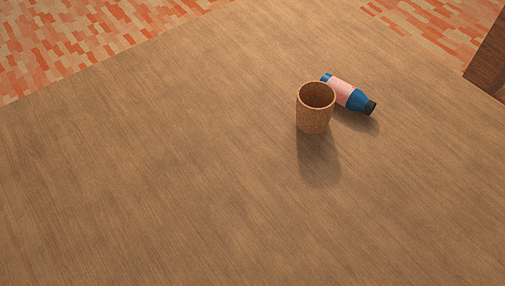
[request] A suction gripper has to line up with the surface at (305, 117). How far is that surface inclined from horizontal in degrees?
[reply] Approx. 88°.
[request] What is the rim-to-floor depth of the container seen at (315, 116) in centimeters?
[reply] Approx. 8 centimetres.
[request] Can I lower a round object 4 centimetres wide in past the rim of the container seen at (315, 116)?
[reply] Yes.
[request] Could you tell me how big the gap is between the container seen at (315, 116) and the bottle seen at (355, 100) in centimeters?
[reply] Approx. 3 centimetres.
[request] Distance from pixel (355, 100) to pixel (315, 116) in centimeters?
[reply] Approx. 11 centimetres.
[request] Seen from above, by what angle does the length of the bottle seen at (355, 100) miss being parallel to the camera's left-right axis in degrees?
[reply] Approx. 40°.
